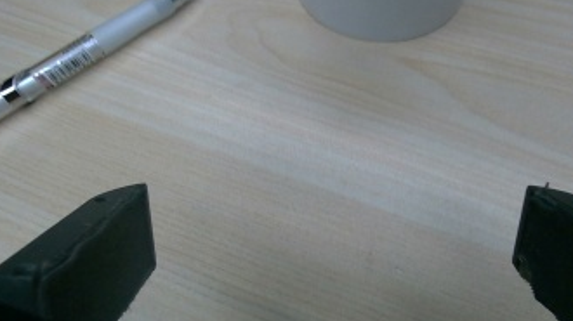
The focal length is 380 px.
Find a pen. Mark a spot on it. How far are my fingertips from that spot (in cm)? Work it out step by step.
Where the fingertips would meet: at (329, 200), depth ≈ 11.2 cm
Pen: at (63, 56), depth ≈ 16.3 cm
Ahead = object depth - fingertip depth = 16.3 - 11.2 = 5.1 cm
Right of the fingertips ≈ -11.2 cm
Down from the fingertips ≈ -5.9 cm
Total distance = sqrt(ahead^2 + right^2 + down^2) = sqrt(5.1^2 + (-11.2)^2 + (-5.9)^2) = 13.6 cm
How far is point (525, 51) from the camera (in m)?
0.166
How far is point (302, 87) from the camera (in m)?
0.162
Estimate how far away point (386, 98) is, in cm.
15.8
